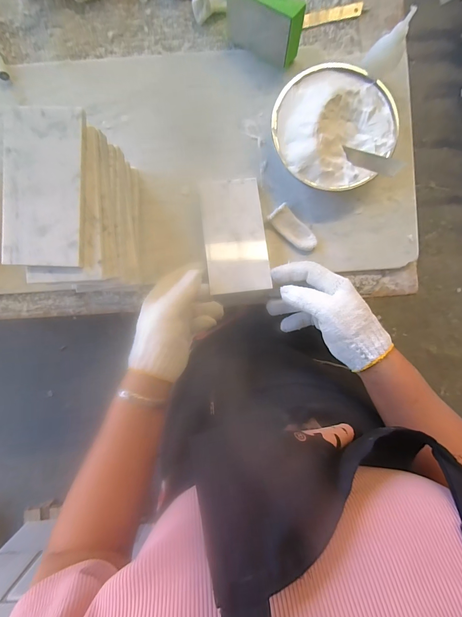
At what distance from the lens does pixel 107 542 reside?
284 millimetres

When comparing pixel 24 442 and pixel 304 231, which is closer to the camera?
pixel 304 231

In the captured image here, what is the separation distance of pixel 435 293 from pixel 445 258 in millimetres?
161

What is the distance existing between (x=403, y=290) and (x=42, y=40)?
0.605 metres

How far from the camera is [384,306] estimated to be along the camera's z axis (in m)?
1.243

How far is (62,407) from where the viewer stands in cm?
125.0

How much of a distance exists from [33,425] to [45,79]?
53.32 inches

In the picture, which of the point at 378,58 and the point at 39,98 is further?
the point at 39,98

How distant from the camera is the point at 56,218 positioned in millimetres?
288

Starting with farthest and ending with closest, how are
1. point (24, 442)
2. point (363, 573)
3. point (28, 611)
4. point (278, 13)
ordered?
point (24, 442), point (278, 13), point (28, 611), point (363, 573)

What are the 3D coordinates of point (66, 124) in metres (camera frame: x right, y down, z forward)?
(-0.158, -0.176, 0.284)

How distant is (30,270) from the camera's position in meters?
0.299

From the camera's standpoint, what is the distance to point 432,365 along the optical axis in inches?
48.91

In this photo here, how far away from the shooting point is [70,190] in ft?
0.948

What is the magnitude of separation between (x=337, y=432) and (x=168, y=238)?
11.88 inches

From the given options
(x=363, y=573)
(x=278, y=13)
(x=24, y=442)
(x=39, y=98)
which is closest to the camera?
(x=363, y=573)

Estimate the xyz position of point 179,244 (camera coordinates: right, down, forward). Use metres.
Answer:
(-0.069, -0.086, 0.396)

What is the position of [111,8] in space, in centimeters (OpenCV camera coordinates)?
(-16.3, -40.7, 40.2)

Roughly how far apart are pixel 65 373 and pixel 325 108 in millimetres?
1304

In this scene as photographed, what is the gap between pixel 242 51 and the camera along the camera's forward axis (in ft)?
1.268

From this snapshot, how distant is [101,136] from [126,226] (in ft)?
0.304

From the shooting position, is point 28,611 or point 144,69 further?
point 144,69

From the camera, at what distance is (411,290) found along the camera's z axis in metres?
0.414
